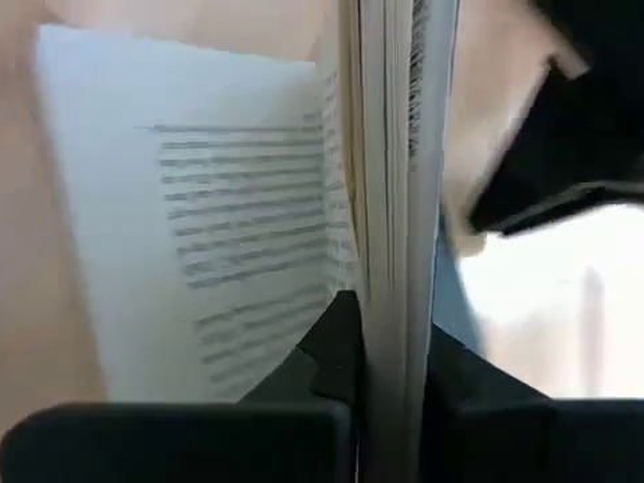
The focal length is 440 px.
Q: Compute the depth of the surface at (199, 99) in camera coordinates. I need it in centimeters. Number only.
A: 15.1
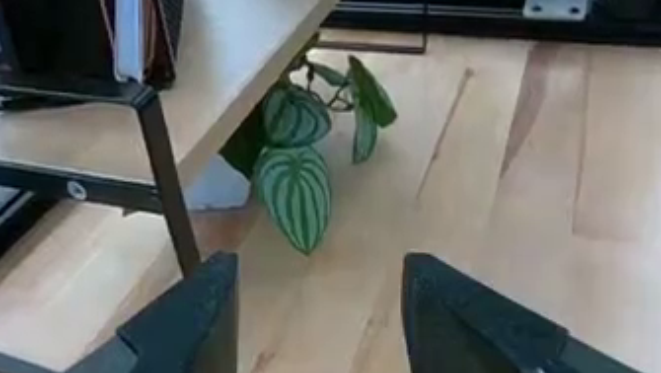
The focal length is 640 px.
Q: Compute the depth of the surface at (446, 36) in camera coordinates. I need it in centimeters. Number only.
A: 60.0
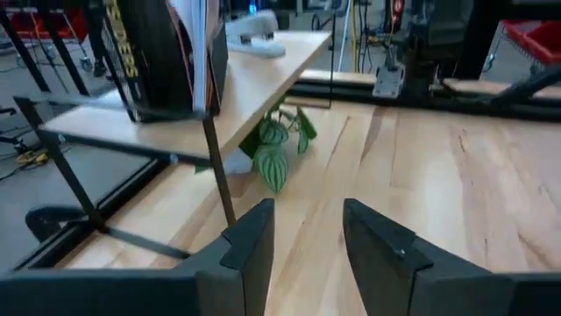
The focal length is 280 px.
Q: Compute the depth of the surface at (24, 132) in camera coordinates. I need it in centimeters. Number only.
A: 197.3
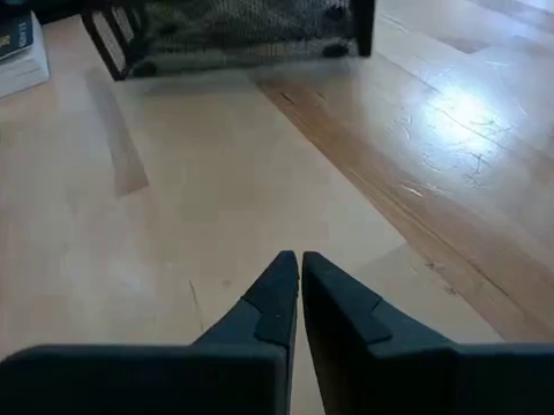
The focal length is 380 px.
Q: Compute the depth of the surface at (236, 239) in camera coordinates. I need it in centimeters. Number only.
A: 17.7
